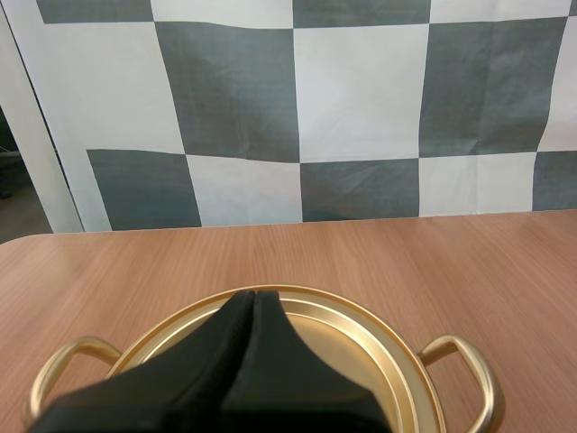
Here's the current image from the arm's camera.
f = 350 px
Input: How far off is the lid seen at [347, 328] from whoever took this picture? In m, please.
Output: about 0.217 meters
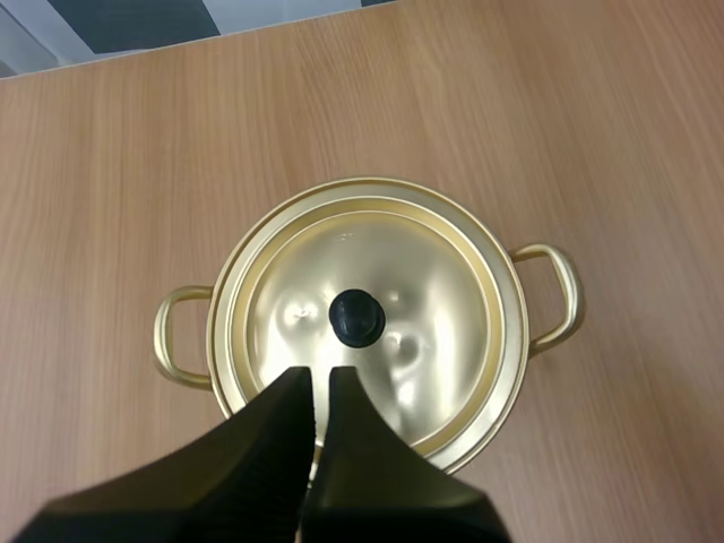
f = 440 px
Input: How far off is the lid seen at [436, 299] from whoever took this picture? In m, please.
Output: about 0.242 meters
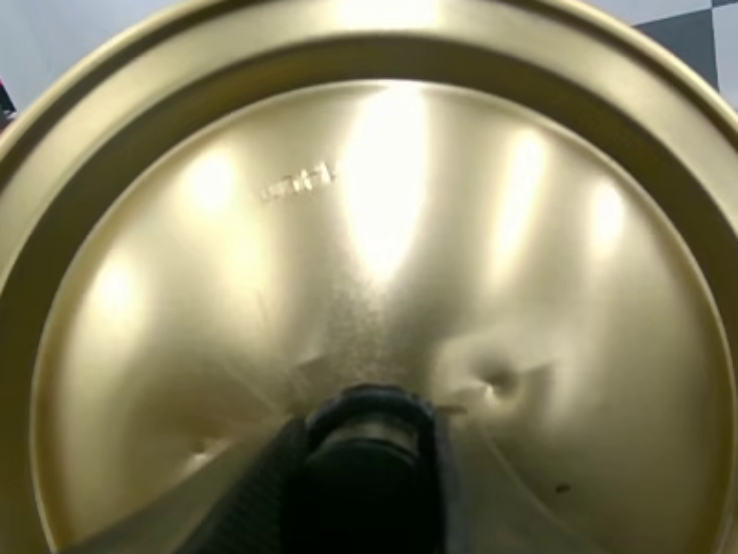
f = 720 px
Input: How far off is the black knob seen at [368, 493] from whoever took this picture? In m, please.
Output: about 0.111 meters
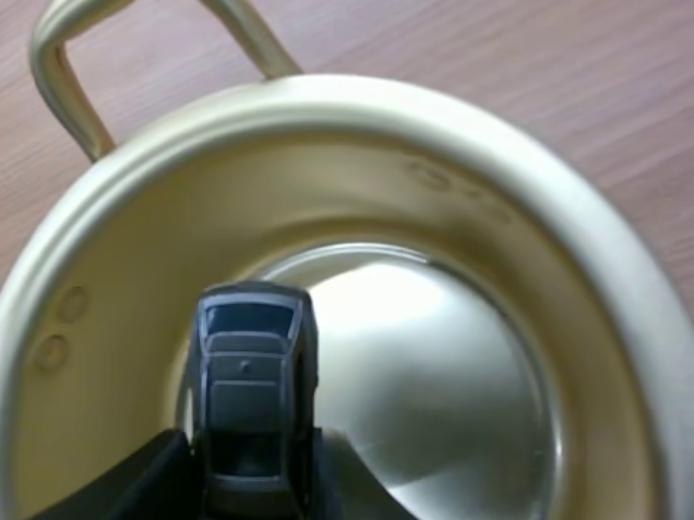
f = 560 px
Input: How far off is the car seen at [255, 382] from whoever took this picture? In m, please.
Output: about 0.101 meters
